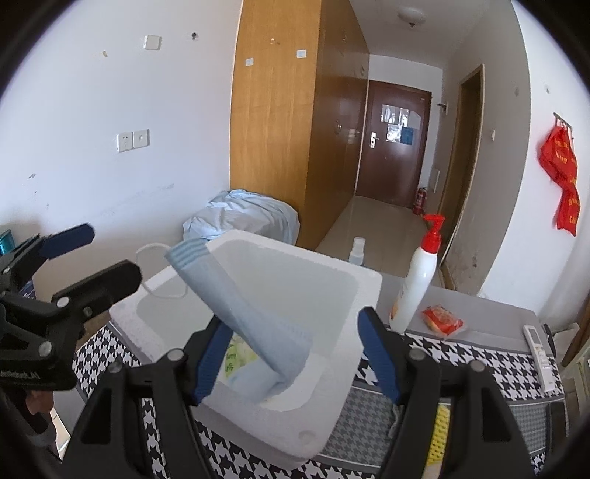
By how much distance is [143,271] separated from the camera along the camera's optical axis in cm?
103.7

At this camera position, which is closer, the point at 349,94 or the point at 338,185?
the point at 349,94

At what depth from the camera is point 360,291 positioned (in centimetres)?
18.1

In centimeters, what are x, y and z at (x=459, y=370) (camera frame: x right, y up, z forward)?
(6.5, -4.8, 6.2)

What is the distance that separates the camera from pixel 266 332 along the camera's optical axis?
0.115 meters

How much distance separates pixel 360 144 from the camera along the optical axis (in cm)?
323.3

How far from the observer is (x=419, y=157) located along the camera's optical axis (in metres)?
2.993

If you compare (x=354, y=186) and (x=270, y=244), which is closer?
(x=270, y=244)

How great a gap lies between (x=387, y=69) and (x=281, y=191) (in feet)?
10.191

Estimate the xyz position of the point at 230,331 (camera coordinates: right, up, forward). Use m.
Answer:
(-0.033, -0.041, 0.106)

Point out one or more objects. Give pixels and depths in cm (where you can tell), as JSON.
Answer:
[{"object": "white pump bottle", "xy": [417, 284], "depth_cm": 28.8}, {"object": "small spray bottle", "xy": [358, 251], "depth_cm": 34.3}, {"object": "blue sheet", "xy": [243, 214], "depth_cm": 129.4}, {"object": "red packet", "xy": [443, 321], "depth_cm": 32.4}, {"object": "remote", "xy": [538, 343]}, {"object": "light blue face mask", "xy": [251, 317], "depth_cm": 10.9}]

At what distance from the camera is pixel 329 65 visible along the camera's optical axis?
112.9 cm

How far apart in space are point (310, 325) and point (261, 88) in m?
1.449

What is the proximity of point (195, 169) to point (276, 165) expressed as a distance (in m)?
0.510

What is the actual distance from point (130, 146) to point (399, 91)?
143.01 inches

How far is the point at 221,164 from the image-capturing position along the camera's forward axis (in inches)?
55.67

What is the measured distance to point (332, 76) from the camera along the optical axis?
1254mm

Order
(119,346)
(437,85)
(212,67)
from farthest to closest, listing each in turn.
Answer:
(437,85) > (212,67) > (119,346)
